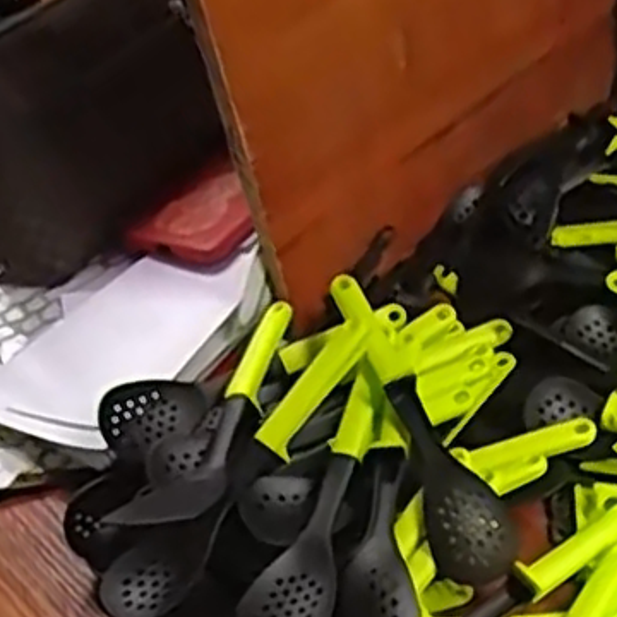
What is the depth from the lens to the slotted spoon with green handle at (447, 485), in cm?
47.7
